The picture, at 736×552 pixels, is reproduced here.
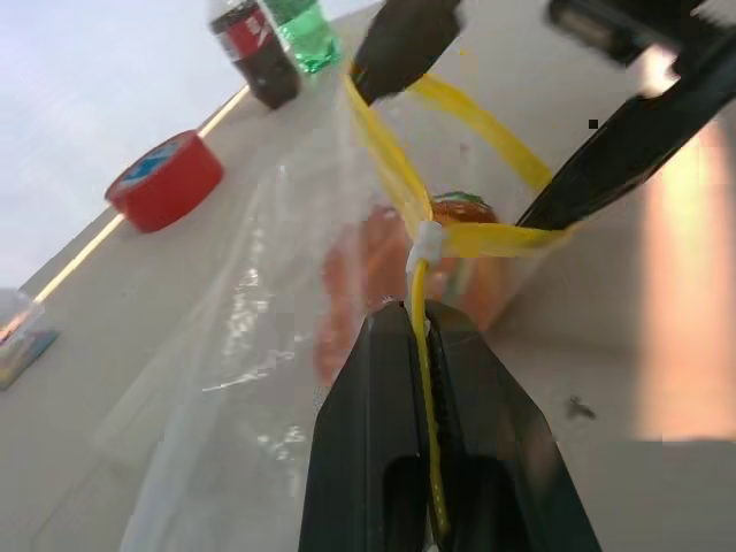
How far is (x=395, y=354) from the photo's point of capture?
0.235ft

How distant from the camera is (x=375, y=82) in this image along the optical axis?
14.1cm

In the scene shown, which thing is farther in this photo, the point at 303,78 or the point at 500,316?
the point at 303,78

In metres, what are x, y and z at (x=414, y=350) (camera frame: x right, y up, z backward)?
(0.007, -0.011, -0.073)

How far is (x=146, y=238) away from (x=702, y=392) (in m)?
0.463

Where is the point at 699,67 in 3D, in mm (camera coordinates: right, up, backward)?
(80, 52, -110)

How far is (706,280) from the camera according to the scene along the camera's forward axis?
0.490 ft

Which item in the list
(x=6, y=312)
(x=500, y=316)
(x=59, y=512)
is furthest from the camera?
(x=6, y=312)

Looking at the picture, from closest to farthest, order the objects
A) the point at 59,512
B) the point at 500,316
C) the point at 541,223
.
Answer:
the point at 541,223 < the point at 500,316 < the point at 59,512

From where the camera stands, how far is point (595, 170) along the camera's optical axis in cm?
12.0

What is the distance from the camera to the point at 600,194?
0.120m

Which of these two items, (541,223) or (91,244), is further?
(91,244)

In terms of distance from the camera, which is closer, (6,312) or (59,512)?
(59,512)

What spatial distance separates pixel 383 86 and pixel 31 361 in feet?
1.159

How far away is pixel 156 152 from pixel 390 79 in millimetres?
401

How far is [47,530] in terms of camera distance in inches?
8.11

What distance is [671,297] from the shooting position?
15.1 cm

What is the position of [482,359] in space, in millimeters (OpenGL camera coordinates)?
(17, -12, -71)

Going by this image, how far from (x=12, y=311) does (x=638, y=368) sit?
0.416 metres

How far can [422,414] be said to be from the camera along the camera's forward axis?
6.3 centimetres

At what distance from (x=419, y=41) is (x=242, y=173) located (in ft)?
1.115

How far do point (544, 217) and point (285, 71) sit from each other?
0.469m

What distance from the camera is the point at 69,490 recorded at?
0.216 meters
